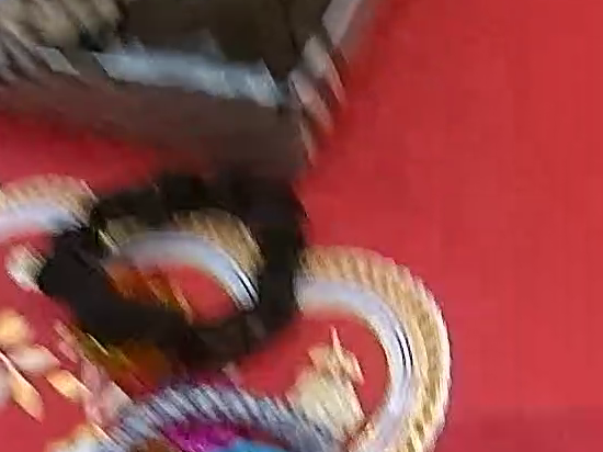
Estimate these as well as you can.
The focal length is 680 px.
In the real world, how wide is the black scrunchie (millimeters)? No need to be exact. about 66 millimetres
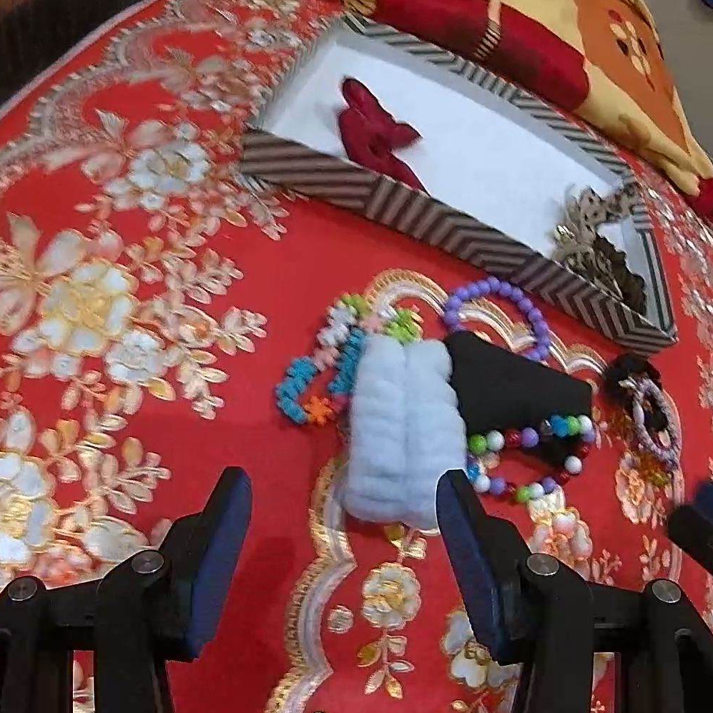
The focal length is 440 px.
In the real world, how wide is the pale blue fluffy scrunchie (millimeters)? No need to be exact. about 47 millimetres
